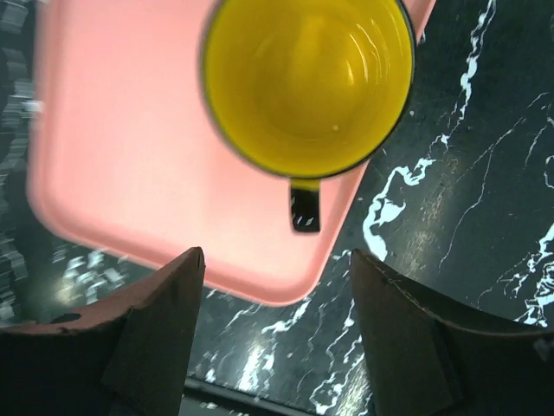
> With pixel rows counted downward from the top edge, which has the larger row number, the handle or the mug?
The handle.
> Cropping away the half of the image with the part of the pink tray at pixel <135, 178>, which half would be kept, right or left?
Right.
